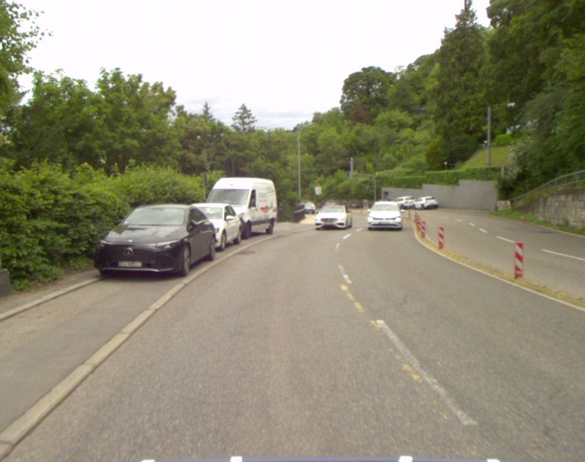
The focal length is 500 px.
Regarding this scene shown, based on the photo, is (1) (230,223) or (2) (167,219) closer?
(2) (167,219)

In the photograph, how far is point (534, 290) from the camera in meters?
9.07

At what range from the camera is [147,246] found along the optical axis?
9306 millimetres

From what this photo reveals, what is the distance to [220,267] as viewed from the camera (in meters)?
12.5

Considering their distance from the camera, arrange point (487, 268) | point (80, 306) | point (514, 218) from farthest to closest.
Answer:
point (514, 218), point (487, 268), point (80, 306)

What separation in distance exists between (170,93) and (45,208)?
39284mm

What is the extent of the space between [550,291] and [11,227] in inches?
368

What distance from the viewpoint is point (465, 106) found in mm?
74730

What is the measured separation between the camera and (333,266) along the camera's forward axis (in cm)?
1261

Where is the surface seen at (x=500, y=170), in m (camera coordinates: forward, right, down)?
(51.48, 19.81, -5.98)

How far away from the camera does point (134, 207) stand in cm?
1383

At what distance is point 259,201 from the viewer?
70.3ft

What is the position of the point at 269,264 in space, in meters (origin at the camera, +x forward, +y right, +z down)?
(13.23, -0.73, 0.85)

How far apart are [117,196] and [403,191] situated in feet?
217

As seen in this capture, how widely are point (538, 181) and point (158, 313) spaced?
3837 cm

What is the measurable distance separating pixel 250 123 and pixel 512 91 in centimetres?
3707

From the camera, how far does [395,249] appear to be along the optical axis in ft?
56.3

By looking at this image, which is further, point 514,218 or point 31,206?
point 514,218

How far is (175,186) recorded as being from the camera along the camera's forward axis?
16.7 m

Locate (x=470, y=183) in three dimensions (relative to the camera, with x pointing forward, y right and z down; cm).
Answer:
(5698, 1875, -533)

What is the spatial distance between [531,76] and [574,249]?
31.8 m

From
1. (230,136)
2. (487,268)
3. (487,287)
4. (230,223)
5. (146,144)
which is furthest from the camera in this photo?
(230,136)
